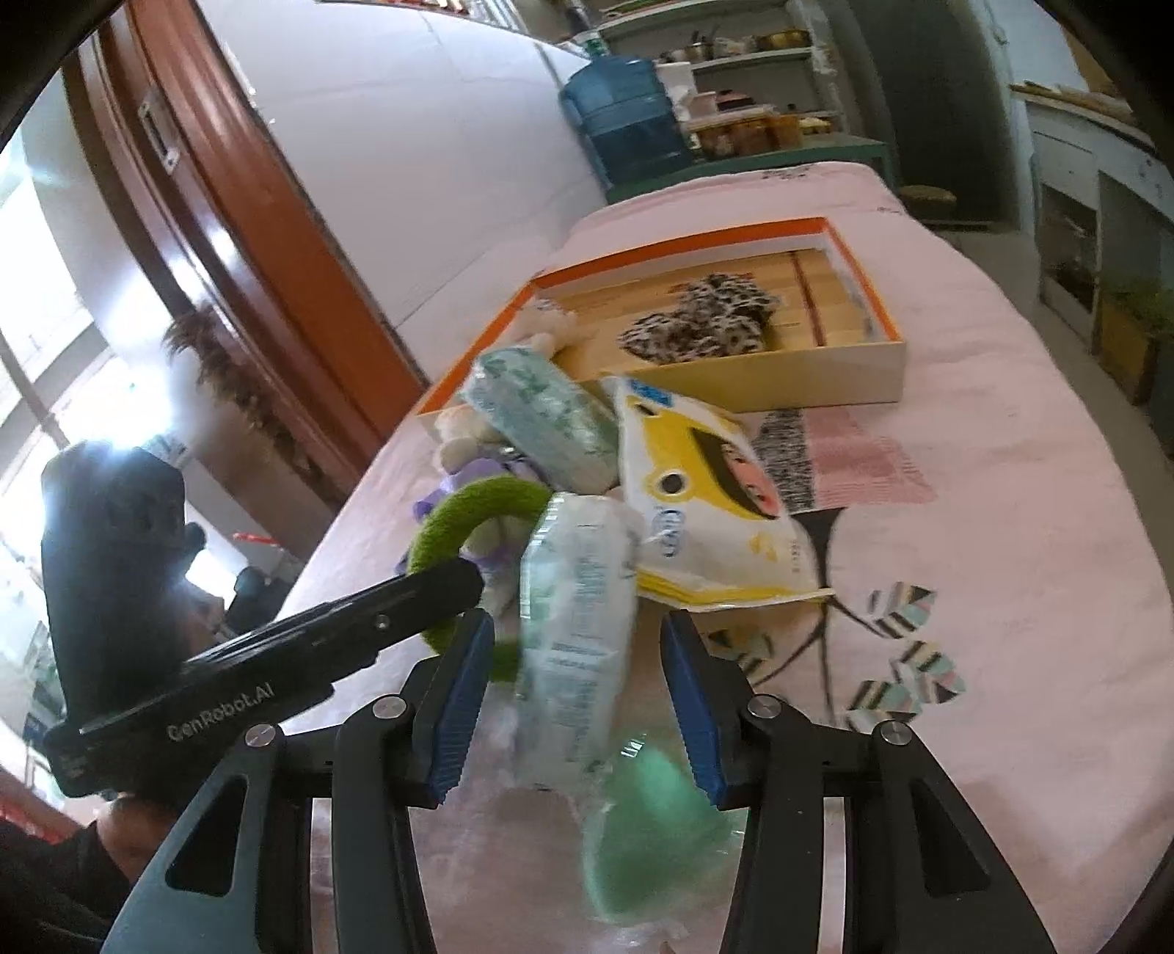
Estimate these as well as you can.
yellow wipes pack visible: Yes
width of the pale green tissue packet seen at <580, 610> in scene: 27 mm
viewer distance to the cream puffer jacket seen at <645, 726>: Not in this picture
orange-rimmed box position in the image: <844, 368>
